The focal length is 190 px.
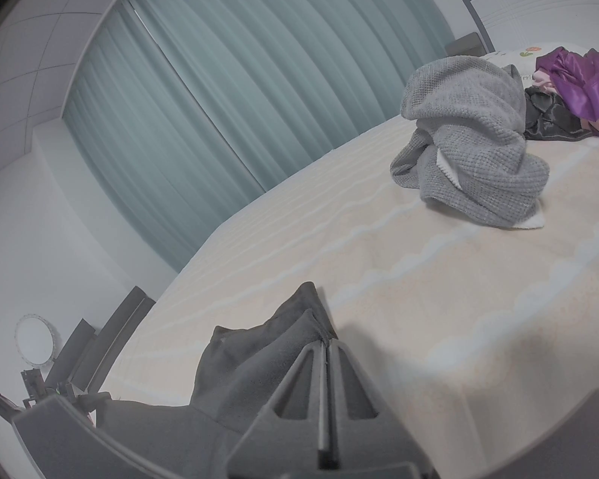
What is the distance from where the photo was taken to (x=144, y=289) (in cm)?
182.9

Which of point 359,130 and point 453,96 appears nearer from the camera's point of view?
point 453,96

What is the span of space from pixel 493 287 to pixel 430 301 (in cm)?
4.1

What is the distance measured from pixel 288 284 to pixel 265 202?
65.8 centimetres

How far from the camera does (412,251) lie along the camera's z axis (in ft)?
0.47

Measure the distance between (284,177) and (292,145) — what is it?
0.761ft

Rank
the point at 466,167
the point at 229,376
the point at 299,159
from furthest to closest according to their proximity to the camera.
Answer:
the point at 299,159 > the point at 229,376 > the point at 466,167

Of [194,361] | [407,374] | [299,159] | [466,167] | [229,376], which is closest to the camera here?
[407,374]

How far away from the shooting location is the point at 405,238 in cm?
16.1

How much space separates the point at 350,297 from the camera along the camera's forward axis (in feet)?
0.50

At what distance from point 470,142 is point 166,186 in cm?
202.9

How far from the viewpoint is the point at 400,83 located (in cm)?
92.4

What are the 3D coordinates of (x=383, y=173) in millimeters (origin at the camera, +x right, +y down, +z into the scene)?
(141, -114, 304)

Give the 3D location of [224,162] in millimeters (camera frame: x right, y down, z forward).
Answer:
(-569, -572, 1385)

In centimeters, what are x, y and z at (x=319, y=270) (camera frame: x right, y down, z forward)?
(2.1, 3.4, 20.7)

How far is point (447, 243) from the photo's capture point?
0.411ft

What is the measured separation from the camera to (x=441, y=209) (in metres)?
0.15

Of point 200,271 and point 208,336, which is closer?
point 208,336

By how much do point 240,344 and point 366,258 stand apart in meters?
0.14

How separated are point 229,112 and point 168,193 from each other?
0.94 meters

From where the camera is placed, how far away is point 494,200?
9.3 cm

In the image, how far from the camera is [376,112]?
1053 millimetres

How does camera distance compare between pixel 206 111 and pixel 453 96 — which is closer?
pixel 453 96
